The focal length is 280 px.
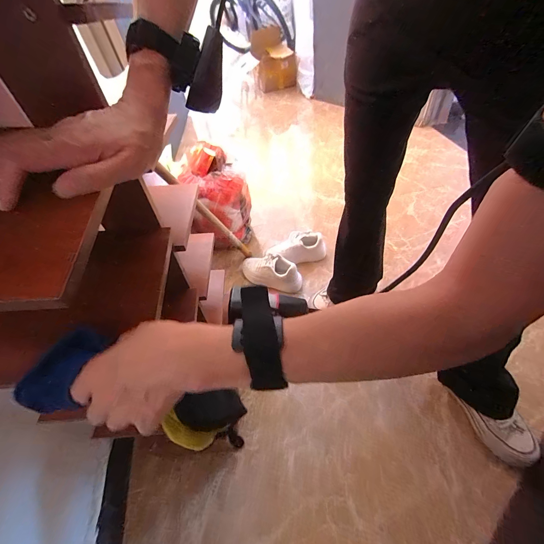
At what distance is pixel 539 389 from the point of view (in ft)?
2.364

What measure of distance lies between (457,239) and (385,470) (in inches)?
33.20

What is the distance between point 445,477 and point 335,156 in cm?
142.0

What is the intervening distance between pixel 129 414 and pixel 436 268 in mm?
1039

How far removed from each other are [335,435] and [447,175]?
4.033 ft

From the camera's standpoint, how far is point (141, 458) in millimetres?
719

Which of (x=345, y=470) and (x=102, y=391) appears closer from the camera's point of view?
(x=102, y=391)

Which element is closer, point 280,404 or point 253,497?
point 253,497

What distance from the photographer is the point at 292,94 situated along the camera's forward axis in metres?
2.406

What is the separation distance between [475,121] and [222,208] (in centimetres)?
73.1

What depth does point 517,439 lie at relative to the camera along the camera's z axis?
0.628 meters

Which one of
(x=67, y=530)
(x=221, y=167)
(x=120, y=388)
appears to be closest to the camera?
(x=120, y=388)

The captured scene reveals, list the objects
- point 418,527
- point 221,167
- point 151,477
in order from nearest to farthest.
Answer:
point 418,527, point 151,477, point 221,167

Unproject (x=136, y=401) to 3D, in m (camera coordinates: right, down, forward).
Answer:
(-0.101, 0.096, 0.207)

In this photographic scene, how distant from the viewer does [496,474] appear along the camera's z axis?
24.73 inches

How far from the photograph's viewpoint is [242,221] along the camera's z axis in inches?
43.76

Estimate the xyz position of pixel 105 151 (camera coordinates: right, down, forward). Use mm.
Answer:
(-129, -93, 216)

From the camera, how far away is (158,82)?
245 millimetres

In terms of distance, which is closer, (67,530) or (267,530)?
(67,530)

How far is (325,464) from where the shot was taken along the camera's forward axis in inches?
26.61

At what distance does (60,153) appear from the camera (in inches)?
8.18

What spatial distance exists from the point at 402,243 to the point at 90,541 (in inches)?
47.35

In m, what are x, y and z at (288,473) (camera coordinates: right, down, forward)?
(0.039, 0.483, 0.670)
